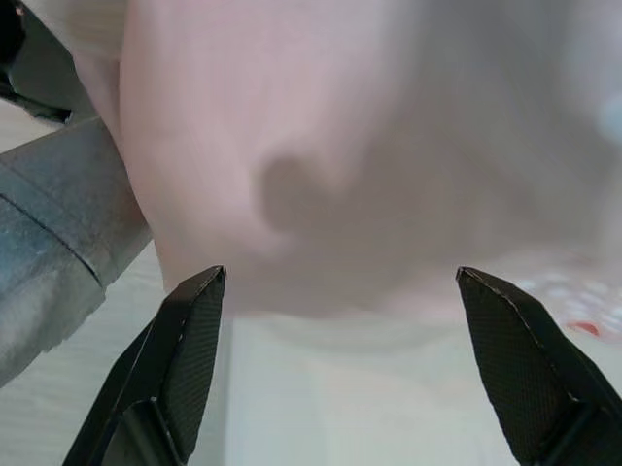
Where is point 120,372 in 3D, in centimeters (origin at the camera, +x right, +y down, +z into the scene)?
(-3.4, 2.5, 6.9)

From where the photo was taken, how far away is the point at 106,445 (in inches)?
2.38

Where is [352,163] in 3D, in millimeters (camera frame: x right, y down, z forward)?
(14, -22, 136)

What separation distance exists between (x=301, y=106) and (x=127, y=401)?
10.2 centimetres

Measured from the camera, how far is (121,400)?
0.06 metres

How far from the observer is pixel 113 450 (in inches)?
2.40

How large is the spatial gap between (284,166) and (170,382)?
0.293 ft

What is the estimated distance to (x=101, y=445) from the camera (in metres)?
0.06

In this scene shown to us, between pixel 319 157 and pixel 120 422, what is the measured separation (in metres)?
0.10

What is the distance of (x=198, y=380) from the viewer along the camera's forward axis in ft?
0.28

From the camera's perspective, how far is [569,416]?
67 millimetres

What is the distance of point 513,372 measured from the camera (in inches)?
3.27

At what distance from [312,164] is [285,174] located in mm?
11

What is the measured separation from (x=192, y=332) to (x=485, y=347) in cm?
6.9

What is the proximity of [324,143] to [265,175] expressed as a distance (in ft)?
0.08

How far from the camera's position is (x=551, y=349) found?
0.242 feet

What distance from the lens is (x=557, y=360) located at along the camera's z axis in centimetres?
7.2

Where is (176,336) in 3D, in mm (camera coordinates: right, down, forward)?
(-26, 21, 76)
